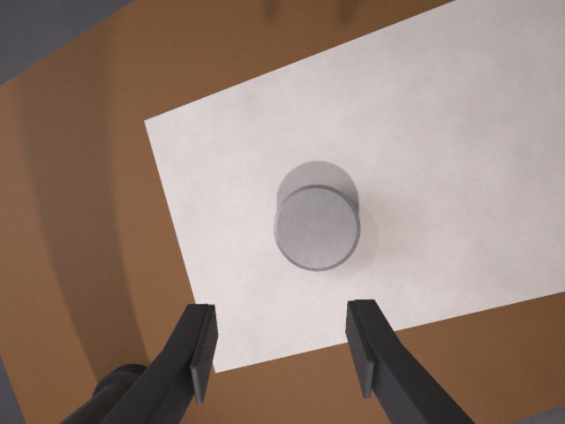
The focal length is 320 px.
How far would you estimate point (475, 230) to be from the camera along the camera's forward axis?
317mm

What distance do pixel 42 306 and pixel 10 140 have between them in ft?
0.707

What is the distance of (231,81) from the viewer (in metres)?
0.360

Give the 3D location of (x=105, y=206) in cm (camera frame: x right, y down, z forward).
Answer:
(-21.4, -0.7, 38.6)

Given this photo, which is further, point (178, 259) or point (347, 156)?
point (178, 259)

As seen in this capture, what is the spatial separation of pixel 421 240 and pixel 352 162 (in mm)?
106

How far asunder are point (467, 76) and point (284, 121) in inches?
7.39

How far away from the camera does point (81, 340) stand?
0.392m

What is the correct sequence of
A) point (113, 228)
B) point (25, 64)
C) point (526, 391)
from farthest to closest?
point (25, 64) > point (113, 228) > point (526, 391)

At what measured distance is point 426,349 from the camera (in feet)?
1.067

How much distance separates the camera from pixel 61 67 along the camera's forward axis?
1.301 feet

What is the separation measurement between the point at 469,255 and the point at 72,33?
5.189 ft

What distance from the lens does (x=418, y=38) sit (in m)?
0.326

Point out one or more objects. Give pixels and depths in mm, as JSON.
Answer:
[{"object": "can", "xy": [317, 228], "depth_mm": 308}]

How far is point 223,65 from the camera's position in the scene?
0.361 meters

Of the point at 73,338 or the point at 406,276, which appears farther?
the point at 73,338

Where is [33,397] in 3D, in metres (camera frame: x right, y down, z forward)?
(-0.313, 0.233, 0.403)

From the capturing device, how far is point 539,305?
0.308 meters
